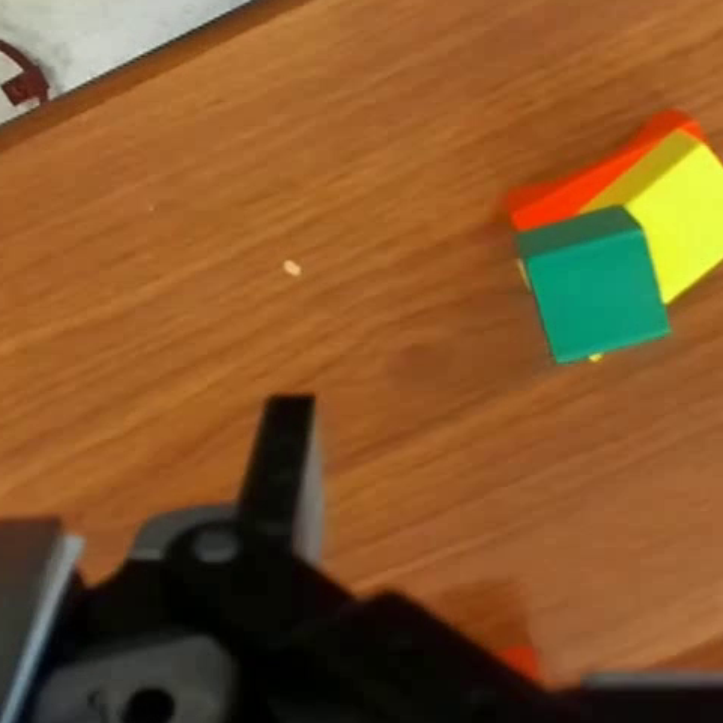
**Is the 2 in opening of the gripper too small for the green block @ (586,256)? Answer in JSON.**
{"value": false}

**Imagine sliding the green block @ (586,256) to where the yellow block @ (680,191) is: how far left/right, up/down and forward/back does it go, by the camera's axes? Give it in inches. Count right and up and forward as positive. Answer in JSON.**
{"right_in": 1.1, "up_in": 0.7, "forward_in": 1.1}

